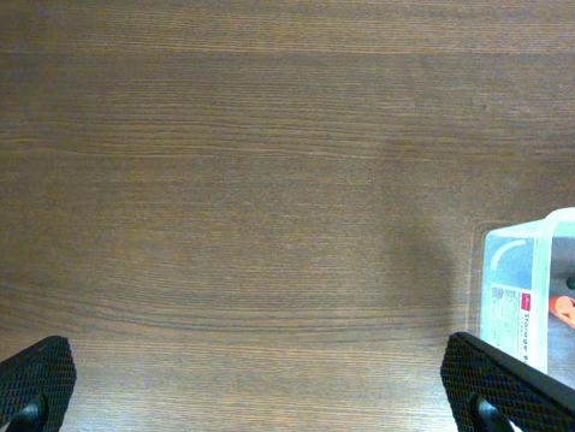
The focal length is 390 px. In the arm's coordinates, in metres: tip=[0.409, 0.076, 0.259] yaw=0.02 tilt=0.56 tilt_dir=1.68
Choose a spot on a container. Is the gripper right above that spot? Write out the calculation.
Container: pixel (544, 254)
Where the gripper would land: (276, 283)
Error right in the picture ~ 0.181 m
Error up in the picture ~ 0.028 m
Picture right, in the arm's axes = (cos(yaw), sin(yaw)) = (cos(0.02), sin(0.02)) = (1.000, 0.020)
Picture up, in the arm's axes = (-sin(yaw), cos(yaw)) = (-0.020, 1.000)
Move = error right * picture right + error up * picture up = 0.181 * (1.000, 0.020) + 0.028 * (-0.020, 1.000) = (0.180, 0.032) m
Goal = tip + move = (0.409, 0.076) + (0.180, 0.032) = (0.589, 0.108) m
Distance to move = sqrt(0.180**2 + 0.032**2) = 0.183 m
Lined up (within 0.02 m)? 0.183 >= 0.02, so no
